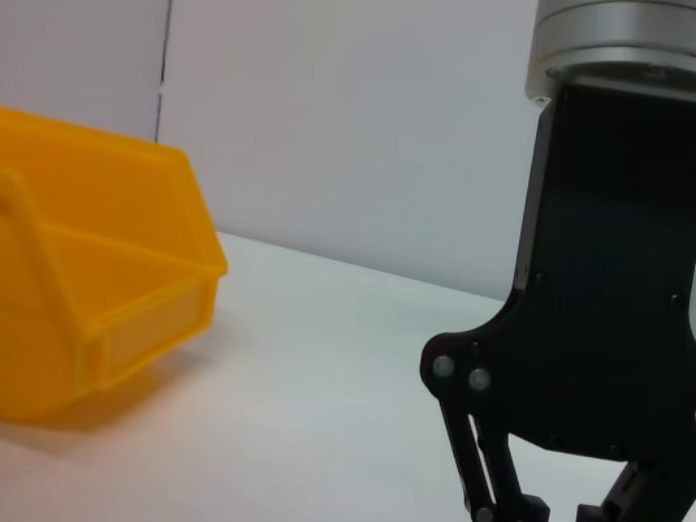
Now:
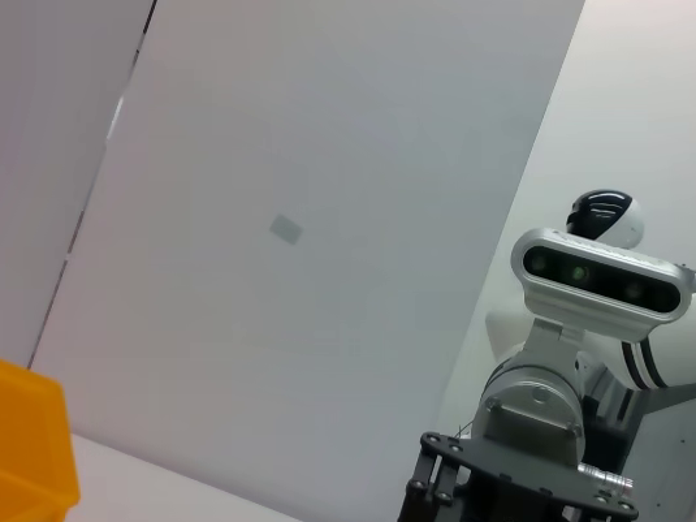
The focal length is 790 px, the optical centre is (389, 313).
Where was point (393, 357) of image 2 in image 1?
[525, 101]
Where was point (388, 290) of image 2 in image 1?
[512, 24]
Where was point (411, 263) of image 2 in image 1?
out of view
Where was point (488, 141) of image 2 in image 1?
out of view
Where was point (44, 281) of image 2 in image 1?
[148, 72]
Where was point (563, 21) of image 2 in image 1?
out of view
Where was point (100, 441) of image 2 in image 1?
[236, 233]
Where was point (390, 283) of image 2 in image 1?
[514, 14]
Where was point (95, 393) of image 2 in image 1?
[222, 185]
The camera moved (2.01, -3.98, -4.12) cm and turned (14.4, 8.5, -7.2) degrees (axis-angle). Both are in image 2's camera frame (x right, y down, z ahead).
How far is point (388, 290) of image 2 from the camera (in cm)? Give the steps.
Same point in image 1: (512, 24)
Lens distortion: small
With the camera's turn undone = (512, 24) rotated by (-14.4, -8.5, 7.2) degrees = (411, 246)
Shift in y = 246 − 290 = -44 px
Pixels from centre = 246 − 313 = -67 px
Depth = (focal length × move down − pixels from centre × move ahead) / shift = (790 × (-3.98) − (-67) × (-4.12)) / (-44) = (-3144.2 − 276.04) / (-44) = -3420.24 / (-44) = 77.7 cm
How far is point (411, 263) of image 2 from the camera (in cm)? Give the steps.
Same point in image 1: out of view, so can't triangulate
Depth ≈ 78.3 cm
